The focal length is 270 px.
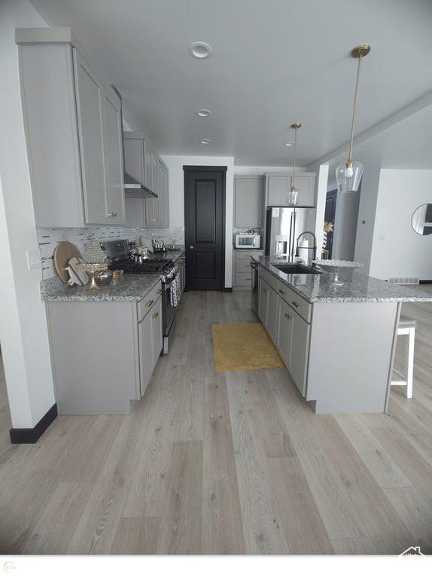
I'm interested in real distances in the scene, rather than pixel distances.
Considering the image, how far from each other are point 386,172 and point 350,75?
15.5ft

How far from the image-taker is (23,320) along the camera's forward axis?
1622 millimetres

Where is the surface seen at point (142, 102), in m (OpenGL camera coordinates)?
(-0.81, 2.06, -3.00)

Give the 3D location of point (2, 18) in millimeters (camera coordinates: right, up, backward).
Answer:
(-1143, 1449, -1456)

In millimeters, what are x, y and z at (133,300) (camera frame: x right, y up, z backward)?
(-546, -72, -1800)

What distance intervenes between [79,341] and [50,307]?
0.95ft

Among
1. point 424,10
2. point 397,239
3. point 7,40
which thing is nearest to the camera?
point 7,40

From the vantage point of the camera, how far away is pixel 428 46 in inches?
82.4

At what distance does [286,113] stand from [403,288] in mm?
2507

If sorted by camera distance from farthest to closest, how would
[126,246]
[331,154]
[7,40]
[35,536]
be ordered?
[331,154] → [126,246] → [7,40] → [35,536]

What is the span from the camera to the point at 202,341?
10.7 ft

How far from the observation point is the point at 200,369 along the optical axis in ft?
8.69

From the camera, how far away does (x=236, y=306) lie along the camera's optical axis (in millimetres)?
4723

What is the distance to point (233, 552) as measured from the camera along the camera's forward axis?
113cm

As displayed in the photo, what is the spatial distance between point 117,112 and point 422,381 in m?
3.58

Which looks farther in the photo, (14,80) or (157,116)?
(157,116)

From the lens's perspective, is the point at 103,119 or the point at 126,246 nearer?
the point at 103,119

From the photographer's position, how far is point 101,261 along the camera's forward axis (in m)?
2.00

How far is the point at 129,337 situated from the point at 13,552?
109cm

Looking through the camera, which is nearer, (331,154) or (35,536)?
(35,536)

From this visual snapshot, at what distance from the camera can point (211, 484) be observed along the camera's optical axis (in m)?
1.45

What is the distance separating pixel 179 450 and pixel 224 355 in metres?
1.30

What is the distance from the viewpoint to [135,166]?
319cm
